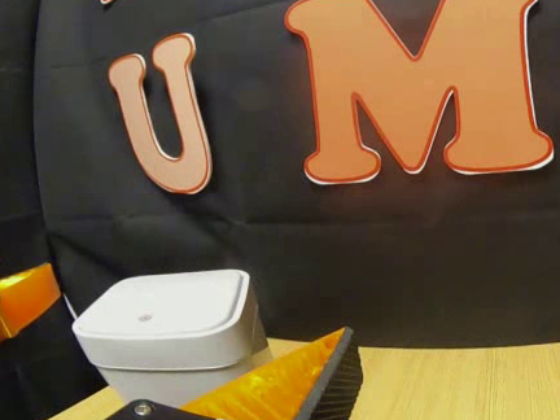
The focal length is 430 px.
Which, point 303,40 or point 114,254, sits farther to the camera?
point 114,254

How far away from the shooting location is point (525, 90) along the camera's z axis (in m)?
0.45

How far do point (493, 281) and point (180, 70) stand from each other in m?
0.64

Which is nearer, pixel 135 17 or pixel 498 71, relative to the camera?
pixel 498 71

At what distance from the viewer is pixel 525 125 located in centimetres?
46.5

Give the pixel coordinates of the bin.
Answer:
(173, 336)

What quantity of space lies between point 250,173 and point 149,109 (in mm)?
242

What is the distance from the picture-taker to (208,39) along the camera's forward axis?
65.6 centimetres

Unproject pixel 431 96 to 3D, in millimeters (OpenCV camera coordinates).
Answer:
(197, -172, 514)

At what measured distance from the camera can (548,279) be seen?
20.74 inches

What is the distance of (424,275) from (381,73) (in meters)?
0.35

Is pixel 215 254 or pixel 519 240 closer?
pixel 519 240

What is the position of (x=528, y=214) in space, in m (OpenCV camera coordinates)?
(0.340, 0.015, 0.510)

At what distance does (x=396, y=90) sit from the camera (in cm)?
53.5

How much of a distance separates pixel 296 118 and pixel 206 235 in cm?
29.4

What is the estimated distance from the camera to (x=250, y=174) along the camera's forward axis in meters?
0.70

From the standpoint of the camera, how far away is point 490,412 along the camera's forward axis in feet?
1.54

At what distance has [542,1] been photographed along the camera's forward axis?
1.307 ft
